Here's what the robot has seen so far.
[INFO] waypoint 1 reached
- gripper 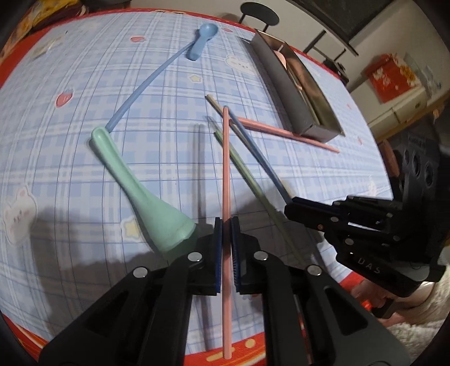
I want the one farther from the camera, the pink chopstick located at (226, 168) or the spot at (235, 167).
spot at (235, 167)
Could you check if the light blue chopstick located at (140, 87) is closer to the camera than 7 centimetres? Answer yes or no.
No.
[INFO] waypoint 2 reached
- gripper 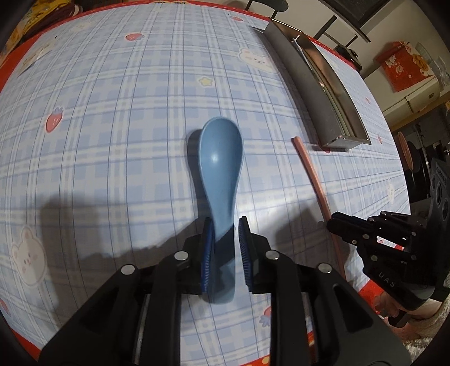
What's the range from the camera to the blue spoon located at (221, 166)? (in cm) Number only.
13
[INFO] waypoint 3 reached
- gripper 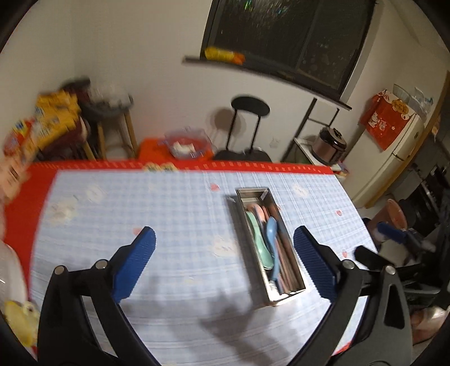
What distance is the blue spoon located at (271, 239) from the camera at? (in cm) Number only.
36
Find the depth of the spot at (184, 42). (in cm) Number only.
75
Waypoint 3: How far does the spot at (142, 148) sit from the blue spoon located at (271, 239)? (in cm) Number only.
104
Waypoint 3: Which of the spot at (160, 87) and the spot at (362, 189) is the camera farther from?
spot at (362, 189)
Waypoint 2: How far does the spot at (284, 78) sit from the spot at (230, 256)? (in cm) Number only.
24
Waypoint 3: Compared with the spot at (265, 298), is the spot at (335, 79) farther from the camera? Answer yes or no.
Yes.
